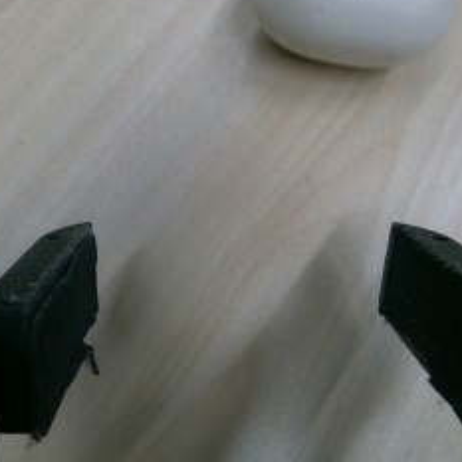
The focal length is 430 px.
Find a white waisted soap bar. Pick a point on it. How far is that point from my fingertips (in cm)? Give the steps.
Where the fingertips would meet: pixel (239, 252), depth ≈ 11.4 cm
White waisted soap bar: pixel (355, 26), depth ≈ 10.7 cm
Forward = object depth − fingertip depth = 10.7 − 11.4 = -0.7 cm
Right of the fingertips ≈ 2.9 cm
Down from the fingertips ≈ -5.7 cm
Total distance = √(forward² + right² + down²) = √((-0.7)² + 2.9² + (-5.7)²) = 6.4 cm
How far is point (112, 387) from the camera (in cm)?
12.0
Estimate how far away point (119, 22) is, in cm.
13.9
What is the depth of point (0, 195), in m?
0.131
